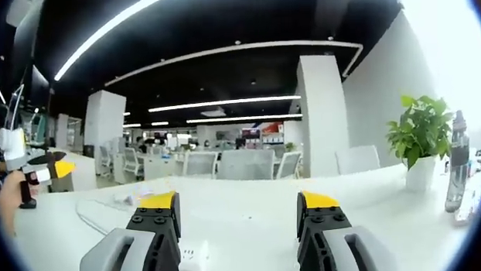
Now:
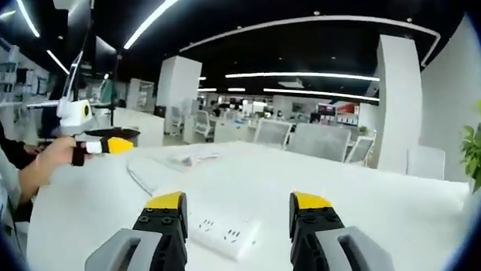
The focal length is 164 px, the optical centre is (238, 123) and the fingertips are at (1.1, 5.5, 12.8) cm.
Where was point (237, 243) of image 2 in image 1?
[195, 260]
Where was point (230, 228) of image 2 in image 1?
[184, 248]
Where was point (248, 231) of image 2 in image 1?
[199, 249]
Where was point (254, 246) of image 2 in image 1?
[209, 261]
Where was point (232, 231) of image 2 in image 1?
[187, 250]
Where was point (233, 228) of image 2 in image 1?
[187, 248]
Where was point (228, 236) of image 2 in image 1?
[185, 255]
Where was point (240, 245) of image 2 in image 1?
[198, 261]
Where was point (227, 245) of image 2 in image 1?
[187, 262]
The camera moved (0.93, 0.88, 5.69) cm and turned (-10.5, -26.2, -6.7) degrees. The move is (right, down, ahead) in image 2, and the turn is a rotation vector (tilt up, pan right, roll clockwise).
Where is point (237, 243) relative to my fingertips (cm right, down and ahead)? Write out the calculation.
Same point in image 1: (195, 260)
Lens distortion: too large to triangulate
Estimated depth ≈ 19.0 cm
Right of the camera ≈ 0.0 cm
Down from the camera ≈ 17.4 cm
Offset = (right, down, depth) − fingertips = (0.0, 17.4, 19.0) − (1.1, 5.5, 12.8) = (-1.1, 11.9, 6.2) cm
Between the fingers? no
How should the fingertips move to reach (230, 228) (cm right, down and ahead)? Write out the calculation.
Same point in image 1: (184, 248)
Lens distortion: too large to triangulate
Estimated depth ≈ 22.2 cm
Right of the camera ≈ -1.3 cm
Down from the camera ≈ 16.6 cm
Offset = (right, down, depth) − fingertips = (-1.3, 16.6, 22.2) − (1.1, 5.5, 12.8) = (-2.4, 11.1, 9.4) cm
Between the fingers? no
